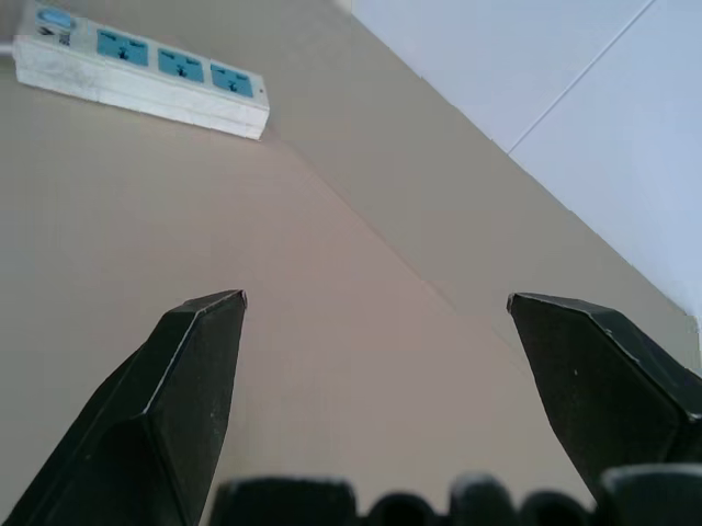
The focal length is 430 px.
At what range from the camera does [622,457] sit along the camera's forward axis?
6.7cm

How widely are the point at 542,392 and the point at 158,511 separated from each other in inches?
2.94

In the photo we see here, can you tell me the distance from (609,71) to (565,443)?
64.8 centimetres

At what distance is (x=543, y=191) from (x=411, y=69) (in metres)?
0.29

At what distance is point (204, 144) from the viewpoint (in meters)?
0.38

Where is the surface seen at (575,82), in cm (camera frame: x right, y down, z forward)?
(32.0, -25.0, 59.4)

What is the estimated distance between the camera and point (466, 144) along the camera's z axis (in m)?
0.68

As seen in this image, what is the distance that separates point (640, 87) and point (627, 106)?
26 mm

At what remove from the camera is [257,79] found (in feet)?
1.28

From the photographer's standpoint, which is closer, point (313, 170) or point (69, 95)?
point (69, 95)

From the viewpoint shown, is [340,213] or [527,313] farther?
[340,213]

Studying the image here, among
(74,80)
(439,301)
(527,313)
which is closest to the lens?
(527,313)

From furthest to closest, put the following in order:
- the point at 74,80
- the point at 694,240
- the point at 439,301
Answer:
the point at 694,240
the point at 439,301
the point at 74,80

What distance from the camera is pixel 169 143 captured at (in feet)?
1.17

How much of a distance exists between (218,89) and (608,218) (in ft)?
1.89

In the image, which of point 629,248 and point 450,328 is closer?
point 450,328

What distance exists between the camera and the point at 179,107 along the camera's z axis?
0.35 m

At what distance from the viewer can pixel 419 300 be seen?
397 millimetres

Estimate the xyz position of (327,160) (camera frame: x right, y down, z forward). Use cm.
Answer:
(-1.9, -10.7, 45.5)

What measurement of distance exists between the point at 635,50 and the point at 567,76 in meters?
0.08

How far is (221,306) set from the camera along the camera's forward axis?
87 mm

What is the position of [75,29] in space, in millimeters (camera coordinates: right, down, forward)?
(-194, -168, 306)

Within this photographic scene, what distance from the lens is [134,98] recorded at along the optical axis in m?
0.33
